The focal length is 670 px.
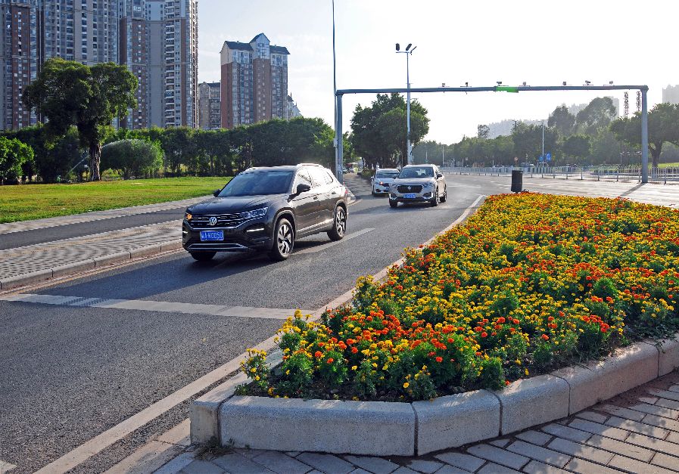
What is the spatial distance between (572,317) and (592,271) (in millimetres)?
1515

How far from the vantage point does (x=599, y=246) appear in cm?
835

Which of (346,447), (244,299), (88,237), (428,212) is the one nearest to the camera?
(346,447)

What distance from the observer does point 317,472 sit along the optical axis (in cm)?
333

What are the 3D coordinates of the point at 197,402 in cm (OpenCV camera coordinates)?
(-79, 92, 371)

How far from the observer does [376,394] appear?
3918 mm

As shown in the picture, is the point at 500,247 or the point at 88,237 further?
the point at 88,237

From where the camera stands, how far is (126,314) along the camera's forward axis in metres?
7.24

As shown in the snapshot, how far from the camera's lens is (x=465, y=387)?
13.1 feet

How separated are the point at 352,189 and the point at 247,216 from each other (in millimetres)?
35252

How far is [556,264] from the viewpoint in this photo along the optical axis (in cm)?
708

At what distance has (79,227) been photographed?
56.2ft

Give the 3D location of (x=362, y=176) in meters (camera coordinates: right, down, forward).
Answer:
(2.60, -6.71, 73.81)

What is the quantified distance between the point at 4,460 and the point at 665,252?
7.05 m

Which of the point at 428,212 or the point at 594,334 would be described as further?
the point at 428,212

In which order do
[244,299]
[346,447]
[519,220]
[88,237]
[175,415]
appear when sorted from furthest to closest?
[88,237], [519,220], [244,299], [175,415], [346,447]

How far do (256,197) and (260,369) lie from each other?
303 inches

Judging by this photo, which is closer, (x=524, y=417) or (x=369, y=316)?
(x=524, y=417)

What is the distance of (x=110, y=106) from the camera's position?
54.3 metres

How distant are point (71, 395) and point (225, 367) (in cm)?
115

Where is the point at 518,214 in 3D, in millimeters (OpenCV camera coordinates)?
(3603, -458, 13430)

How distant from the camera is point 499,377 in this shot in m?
3.94

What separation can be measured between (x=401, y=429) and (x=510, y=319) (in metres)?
1.85
